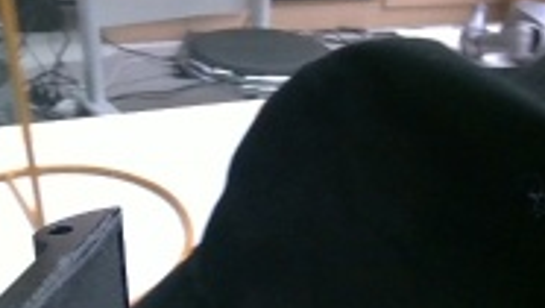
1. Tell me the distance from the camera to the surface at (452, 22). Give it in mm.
about 3290mm
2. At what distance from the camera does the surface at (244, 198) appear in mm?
about 217mm
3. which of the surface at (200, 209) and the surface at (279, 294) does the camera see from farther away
the surface at (200, 209)
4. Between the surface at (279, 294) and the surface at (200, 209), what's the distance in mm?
about 171mm
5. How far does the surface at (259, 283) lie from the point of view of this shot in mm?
about 209mm
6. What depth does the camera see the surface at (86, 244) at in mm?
about 87mm
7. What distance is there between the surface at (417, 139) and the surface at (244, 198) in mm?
about 62mm
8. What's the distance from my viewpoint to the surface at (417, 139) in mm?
about 191mm
